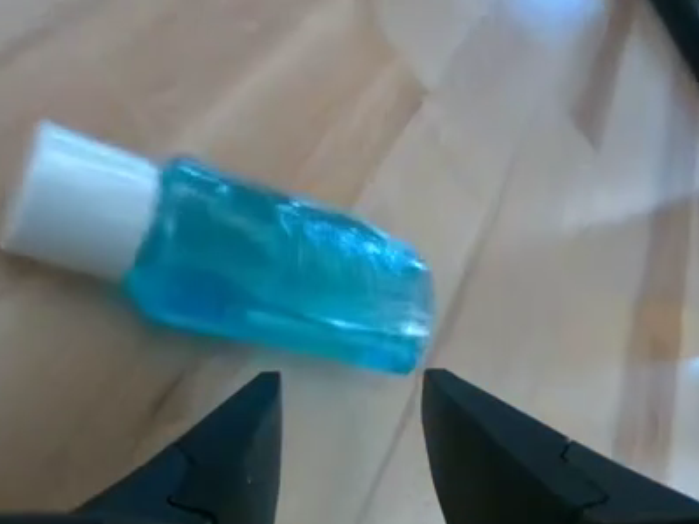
Held up as a printed transparency and seen from its reverse side, which side of the blue bottle at (242,265) would the white cap at (83,204) be on, left or right?
A. left
B. right
B
Suppose the white cap at (83,204) is rotated so it points at the blue bottle at (242,265). Does it then point right or left in the camera's view?
A. left
B. right
B
